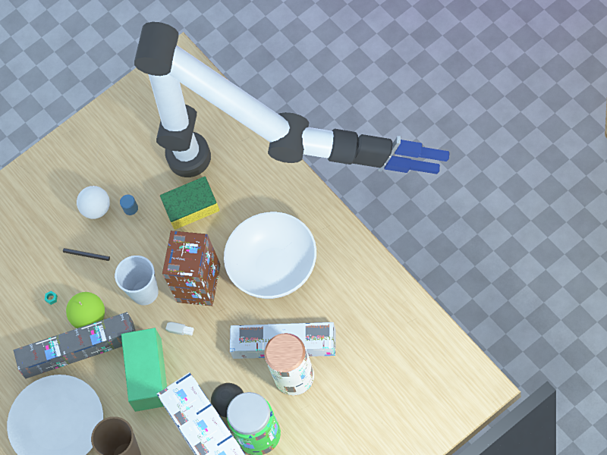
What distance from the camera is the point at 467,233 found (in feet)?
13.216

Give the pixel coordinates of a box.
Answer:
(73, 346)

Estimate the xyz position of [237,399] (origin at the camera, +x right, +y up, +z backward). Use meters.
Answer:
(-0.104, -0.270, -2.822)

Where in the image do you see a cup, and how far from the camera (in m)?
[137,279], 3.045 m

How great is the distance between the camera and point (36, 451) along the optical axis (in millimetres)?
2945

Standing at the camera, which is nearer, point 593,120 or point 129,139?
point 129,139

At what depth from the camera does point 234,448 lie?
2679 mm

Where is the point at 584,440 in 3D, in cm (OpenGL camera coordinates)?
(59.4, -45.2, -379.9)

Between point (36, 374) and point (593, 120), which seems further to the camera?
point (593, 120)

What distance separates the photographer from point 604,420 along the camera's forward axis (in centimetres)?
381.1

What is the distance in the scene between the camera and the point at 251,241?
304.7 centimetres

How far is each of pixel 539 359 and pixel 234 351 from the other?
1.130 metres

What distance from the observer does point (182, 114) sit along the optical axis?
9.719ft

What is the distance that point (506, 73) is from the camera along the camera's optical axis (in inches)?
164.60

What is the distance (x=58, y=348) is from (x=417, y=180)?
1341mm

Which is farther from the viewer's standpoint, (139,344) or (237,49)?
(237,49)

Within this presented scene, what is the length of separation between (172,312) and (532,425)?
64.4 centimetres

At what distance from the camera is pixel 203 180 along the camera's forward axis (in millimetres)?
3079

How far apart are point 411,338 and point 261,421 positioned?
1.019ft
